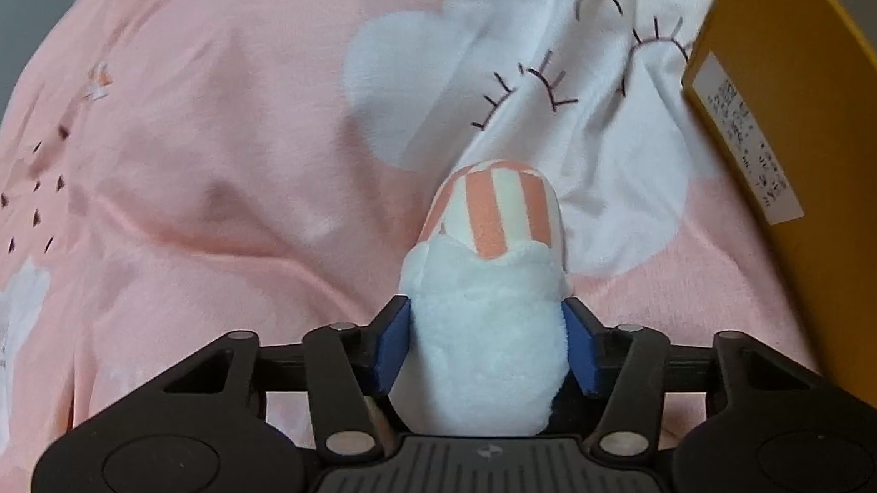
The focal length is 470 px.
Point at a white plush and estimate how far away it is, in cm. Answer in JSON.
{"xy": [487, 342], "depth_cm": 13.0}
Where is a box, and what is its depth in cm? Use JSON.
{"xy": [818, 167], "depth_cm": 11.6}
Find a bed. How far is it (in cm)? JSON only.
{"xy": [237, 61], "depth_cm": 17.4}
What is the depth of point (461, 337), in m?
0.13
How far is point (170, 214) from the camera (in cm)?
15.9
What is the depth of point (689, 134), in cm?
20.1
